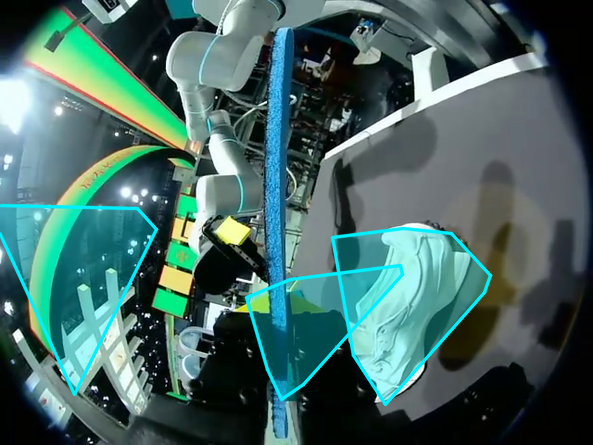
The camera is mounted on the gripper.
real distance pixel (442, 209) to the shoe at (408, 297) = 0.16m
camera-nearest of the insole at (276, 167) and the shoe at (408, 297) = the insole
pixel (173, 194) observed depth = 6.21m
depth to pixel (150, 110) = 3.65m
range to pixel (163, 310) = 5.72m
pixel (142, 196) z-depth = 4.91m
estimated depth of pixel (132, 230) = 4.82m
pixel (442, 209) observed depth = 0.24m
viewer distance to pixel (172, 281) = 5.98m
